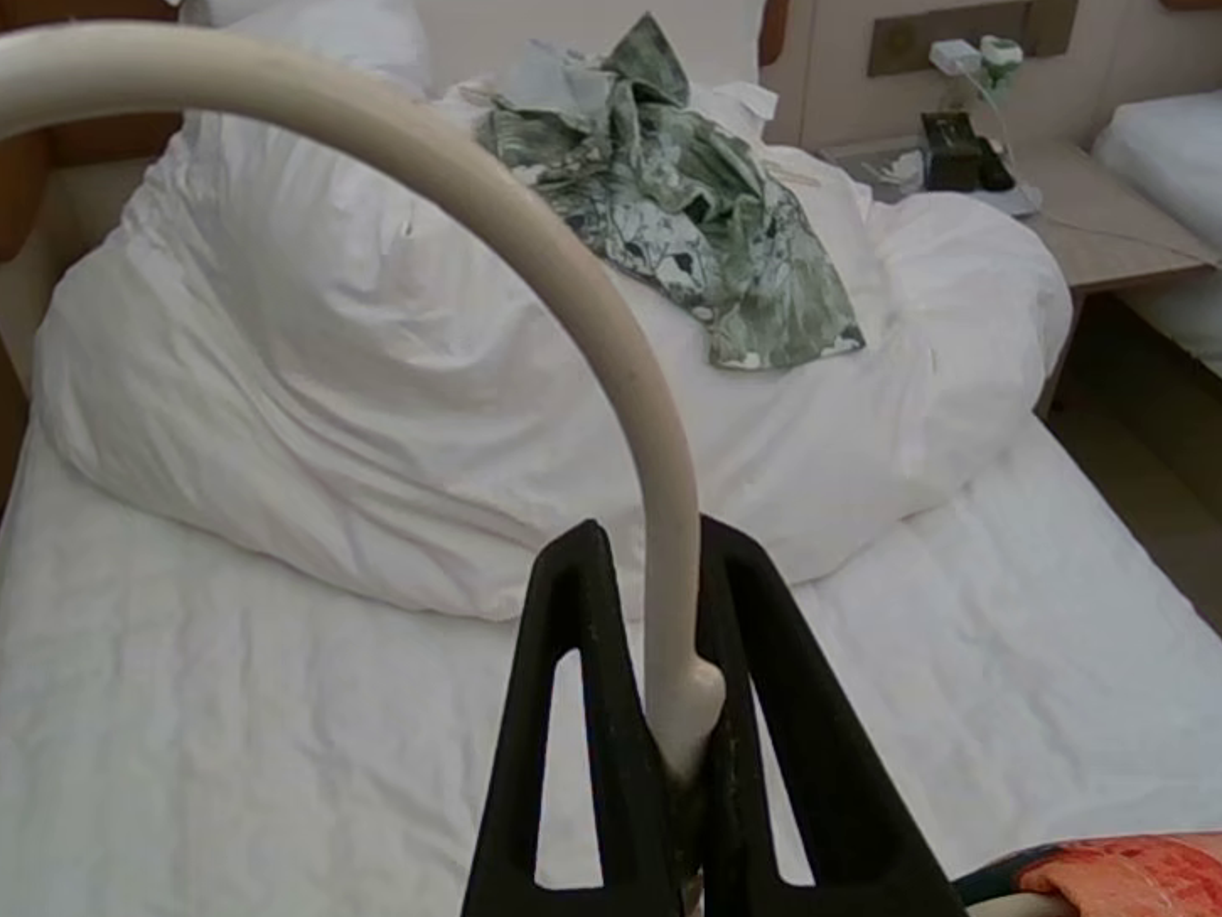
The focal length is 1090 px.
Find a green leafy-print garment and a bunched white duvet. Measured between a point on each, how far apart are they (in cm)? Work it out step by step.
Green leafy-print garment: pixel (686, 204), depth: about 95.8 cm
Bunched white duvet: pixel (418, 407), depth: about 99.9 cm
Gap in the image plane: about 29.6 cm
Depth gap = 99.9 - 95.8 = 4.1 cm
Distance = sqrt(gap in the image plane^2 + depth gap^2) = sqrt(29.6^2 + 4.1^2) = 29.9 cm
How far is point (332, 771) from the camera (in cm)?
96.6
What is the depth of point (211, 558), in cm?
116.7
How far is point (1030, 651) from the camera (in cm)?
100.8
